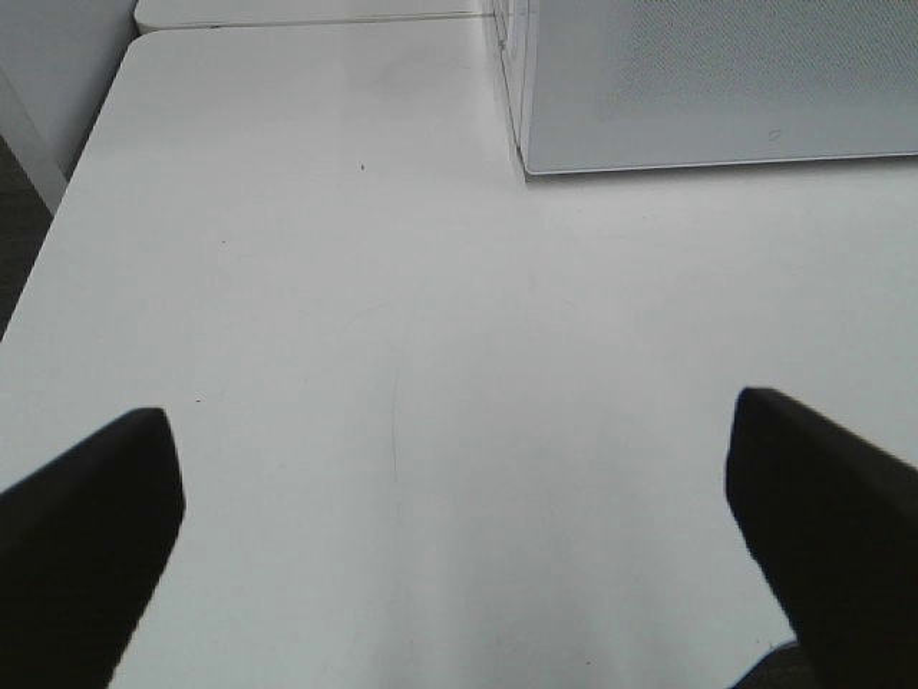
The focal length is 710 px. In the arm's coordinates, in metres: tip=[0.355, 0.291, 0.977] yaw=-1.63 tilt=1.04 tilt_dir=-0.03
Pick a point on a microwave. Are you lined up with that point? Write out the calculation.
Microwave: pixel (623, 85)
Going straight down, the gripper lands: below the picture
Gap right in the picture ≈ 0.108 m
Gap up in the picture ≈ 0.363 m
Picture right, in the arm's axes = (cos(yaw), sin(yaw)) = (cos(-1.63), sin(-1.63)) = (-0.059, -0.998)
Picture up, in the arm's axes = (-sin(yaw), cos(yaw)) = (0.998, -0.059)
Move = gap right * picture right + gap up * picture up = 0.108 * (-0.059, -0.998) + 0.363 * (0.998, -0.059) = (0.356, -0.129) m
New position = tip + move = (0.355, 0.291) + (0.356, -0.129) = (0.711, 0.162) m
Distance to move = sqrt(0.356^2 + (-0.129)^2) = 0.379 m
Lined up (within 0.02 m)? 0.379 >= 0.02, so no
